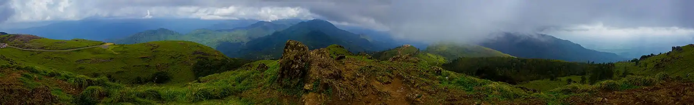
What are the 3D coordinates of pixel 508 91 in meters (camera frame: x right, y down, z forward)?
(9.98, 2.42, 18.77)

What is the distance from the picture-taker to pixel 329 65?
78.8ft

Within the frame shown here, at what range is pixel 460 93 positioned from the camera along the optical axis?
19734mm

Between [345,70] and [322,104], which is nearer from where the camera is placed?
[322,104]

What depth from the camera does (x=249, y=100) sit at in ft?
57.9

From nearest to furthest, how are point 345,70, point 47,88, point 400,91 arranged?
point 47,88, point 400,91, point 345,70

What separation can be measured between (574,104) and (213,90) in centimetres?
1947

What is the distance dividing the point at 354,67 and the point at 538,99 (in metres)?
15.4

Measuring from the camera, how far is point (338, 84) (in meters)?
17.1

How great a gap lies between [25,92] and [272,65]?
2942 cm

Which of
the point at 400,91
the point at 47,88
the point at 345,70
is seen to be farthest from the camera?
the point at 345,70

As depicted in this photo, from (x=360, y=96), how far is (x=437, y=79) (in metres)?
10.4

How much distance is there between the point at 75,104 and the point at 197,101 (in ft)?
16.8

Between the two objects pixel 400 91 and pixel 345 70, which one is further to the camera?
pixel 345 70

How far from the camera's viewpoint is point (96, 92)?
48.8 feet

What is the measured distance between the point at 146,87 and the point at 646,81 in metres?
29.5

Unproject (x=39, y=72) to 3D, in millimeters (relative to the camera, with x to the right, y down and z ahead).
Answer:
(-18483, 1183, 18281)

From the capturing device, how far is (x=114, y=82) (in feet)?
70.4

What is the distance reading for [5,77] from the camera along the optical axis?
15695 mm

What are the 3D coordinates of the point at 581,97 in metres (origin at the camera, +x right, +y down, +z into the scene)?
(11.86, 2.30, 15.42)

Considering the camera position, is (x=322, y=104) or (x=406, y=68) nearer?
(x=322, y=104)

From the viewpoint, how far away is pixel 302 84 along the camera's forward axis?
18.8 metres

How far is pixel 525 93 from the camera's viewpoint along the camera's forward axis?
63.2 ft
